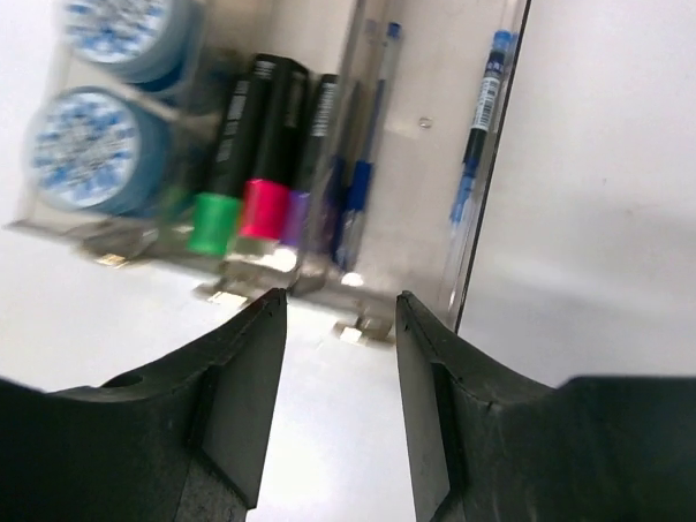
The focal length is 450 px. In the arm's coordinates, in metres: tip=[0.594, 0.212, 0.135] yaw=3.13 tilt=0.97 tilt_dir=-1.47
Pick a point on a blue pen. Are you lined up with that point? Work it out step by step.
Blue pen: pixel (353, 219)
Where the gripper would land, going straight down: (383, 292)
Error right in the image ≈ -0.016 m
Error up in the image ≈ 0.043 m
Image right, in the arm's axes = (cos(yaw), sin(yaw)) = (cos(3.13), sin(3.13)) = (-1.000, 0.012)
Image up, in the arm's axes = (-sin(yaw), cos(yaw)) = (-0.012, -1.000)
Move = error right × image right + error up × image up = -0.016 × (-1.000, 0.012) + 0.043 × (-0.012, -1.000) = (0.015, -0.043) m
Target = tip + move = (0.594, 0.212) + (0.015, -0.043) = (0.609, 0.169) m
Distance to move = √(0.015² + (-0.043)²) = 0.046 m
Lined up (within 0.02 m)? 0.046 ≥ 0.02, so no
